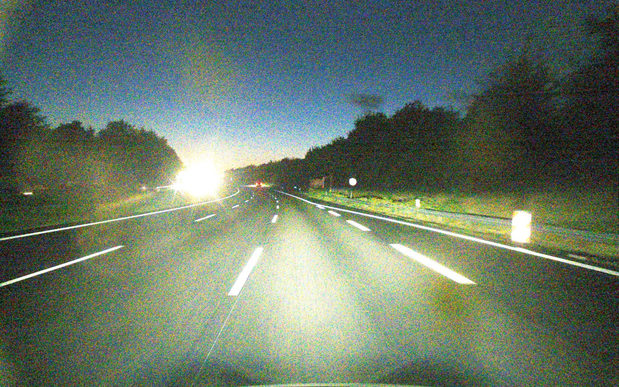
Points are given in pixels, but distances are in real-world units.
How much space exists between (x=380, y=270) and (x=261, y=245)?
5.11 metres

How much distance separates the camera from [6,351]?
4.90 meters

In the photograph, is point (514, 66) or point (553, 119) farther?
point (514, 66)

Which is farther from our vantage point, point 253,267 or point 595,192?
point 595,192

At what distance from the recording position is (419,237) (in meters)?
17.2

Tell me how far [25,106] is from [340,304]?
3139 inches

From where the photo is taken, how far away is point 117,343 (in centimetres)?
512

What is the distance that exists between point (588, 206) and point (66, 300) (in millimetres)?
18172

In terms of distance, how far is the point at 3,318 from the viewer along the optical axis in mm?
6074

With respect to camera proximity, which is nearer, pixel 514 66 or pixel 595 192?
pixel 595 192

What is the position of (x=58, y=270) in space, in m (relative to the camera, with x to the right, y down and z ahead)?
(-4.70, 1.40, 9.53)

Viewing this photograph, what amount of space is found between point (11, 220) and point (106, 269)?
37.0ft

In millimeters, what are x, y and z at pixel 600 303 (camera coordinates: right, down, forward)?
(3945, 1491, 7183)

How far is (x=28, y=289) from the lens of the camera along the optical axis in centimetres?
773

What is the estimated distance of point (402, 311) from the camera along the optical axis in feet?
21.8

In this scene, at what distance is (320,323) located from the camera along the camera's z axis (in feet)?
19.7

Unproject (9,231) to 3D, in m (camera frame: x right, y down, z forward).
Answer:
(-10.55, 1.36, 18.00)

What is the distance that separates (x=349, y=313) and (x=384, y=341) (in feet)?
3.99

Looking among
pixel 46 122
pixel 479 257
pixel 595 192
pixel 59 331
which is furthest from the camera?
pixel 46 122

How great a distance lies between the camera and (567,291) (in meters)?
7.92

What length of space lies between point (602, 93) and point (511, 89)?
4744mm

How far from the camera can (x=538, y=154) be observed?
26.9 metres

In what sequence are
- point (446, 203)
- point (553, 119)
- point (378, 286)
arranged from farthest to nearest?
point (446, 203) → point (553, 119) → point (378, 286)
